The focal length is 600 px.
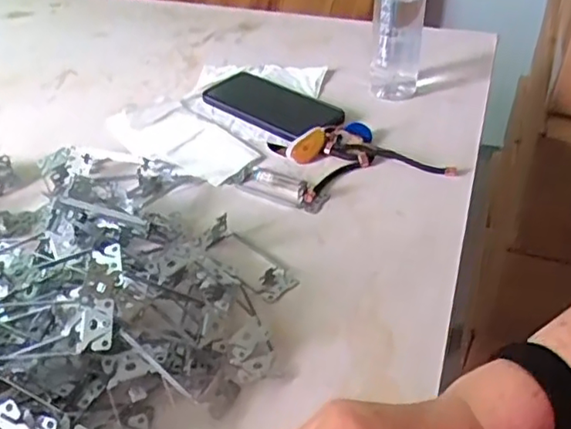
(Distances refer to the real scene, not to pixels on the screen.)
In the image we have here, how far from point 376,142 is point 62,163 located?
31.4 cm

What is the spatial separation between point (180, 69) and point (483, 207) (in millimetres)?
742

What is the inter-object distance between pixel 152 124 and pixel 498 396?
1.514 ft

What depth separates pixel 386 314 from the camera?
18.87 inches

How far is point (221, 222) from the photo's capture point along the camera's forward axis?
517 mm

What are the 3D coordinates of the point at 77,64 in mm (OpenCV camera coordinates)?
(-275, -198, 794)

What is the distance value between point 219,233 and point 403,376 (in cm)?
19.6

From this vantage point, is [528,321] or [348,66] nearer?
[348,66]

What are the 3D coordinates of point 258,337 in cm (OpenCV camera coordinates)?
(-1.9, 8.9, 43.4)

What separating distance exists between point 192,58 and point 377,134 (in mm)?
308

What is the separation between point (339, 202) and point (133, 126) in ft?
0.812

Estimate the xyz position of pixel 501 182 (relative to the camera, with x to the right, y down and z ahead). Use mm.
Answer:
(437, -65, 1218)

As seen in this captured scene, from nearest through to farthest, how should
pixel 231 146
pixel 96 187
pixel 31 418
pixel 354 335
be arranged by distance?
pixel 31 418 → pixel 354 335 → pixel 96 187 → pixel 231 146

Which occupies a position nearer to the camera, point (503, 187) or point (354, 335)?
point (354, 335)

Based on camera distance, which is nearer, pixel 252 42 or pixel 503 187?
pixel 252 42

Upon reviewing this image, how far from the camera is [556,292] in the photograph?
95.2 cm

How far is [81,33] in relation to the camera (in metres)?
0.884

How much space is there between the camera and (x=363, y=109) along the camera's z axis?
68.0 centimetres

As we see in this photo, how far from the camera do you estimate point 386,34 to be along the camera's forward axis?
2.153ft

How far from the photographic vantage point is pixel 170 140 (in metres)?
0.637

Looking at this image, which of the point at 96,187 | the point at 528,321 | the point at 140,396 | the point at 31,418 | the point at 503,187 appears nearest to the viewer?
the point at 31,418

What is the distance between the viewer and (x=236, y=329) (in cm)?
43.5

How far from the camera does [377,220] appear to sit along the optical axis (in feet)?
1.795
